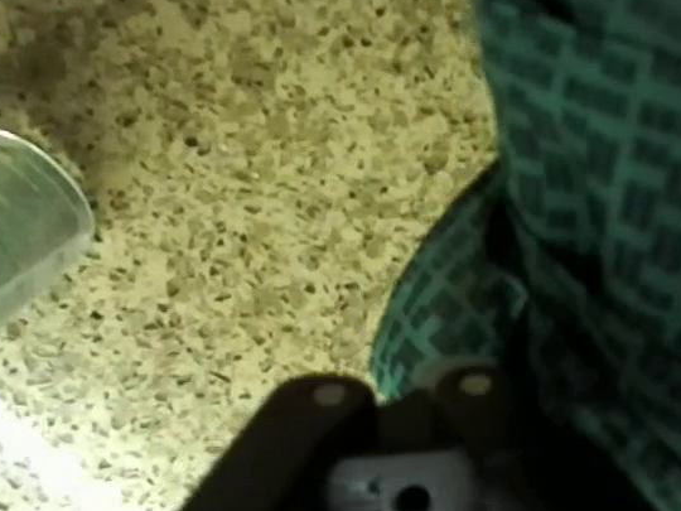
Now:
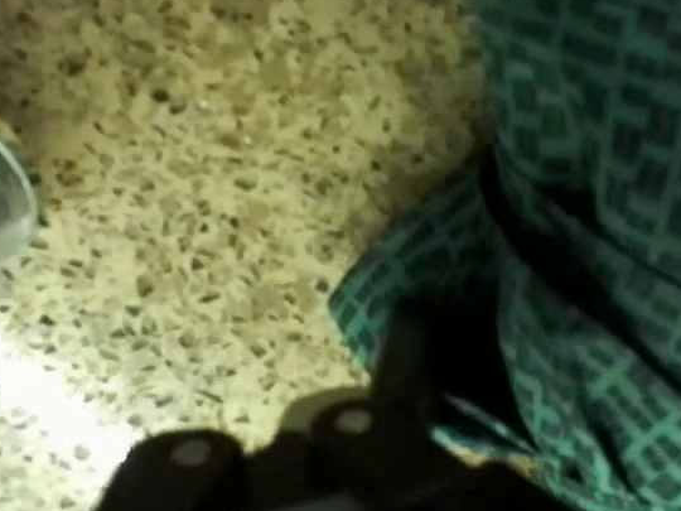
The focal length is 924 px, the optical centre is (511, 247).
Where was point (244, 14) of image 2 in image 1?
[256, 81]
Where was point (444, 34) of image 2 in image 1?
[404, 96]
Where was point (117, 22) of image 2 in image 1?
[162, 87]
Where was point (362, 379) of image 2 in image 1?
[341, 362]
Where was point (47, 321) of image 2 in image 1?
[96, 315]
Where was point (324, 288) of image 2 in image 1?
[312, 290]
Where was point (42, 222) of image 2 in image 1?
[97, 238]
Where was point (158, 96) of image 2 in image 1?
[189, 142]
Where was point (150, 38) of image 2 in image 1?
[185, 99]
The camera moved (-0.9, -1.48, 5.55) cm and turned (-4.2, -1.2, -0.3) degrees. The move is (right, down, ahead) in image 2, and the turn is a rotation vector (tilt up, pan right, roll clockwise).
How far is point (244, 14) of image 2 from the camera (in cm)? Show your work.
Match in image 1: (256, 81)
Lens distortion: small
Corrected for the turn = (256, 81) rotated by (4.2, 1.2, 0.3) degrees = (274, 10)
Shift in x = 274 - 244 = 30 px
Pixels from centre = 274 - 511 = -237 px
Depth = (focal length · move right - pixels from centre · move ahead) / shift = (924 · (-0.9) - (-237) · 5.55) / 30 = (-831.6 - (-1315.35)) / 30 = 483.75 / 30 = 16.1 cm
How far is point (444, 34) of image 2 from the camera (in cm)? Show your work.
Match in image 1: (404, 96)
Lens distortion: small
Corrected for the turn = (404, 96) rotated by (4.2, 1.2, 0.3) degrees = (423, 25)
Shift in x = 423 - 444 = -21 px
Pixels from centre = 423 - 511 = -88 px
Depth = (focal length · move right - pixels from centre · move ahead) / shift = (924 · (-0.9) - (-88) · 5.55) / (-21) = (-831.6 - (-488.4)) / (-21) = -343.2 / (-21) = 16.3 cm
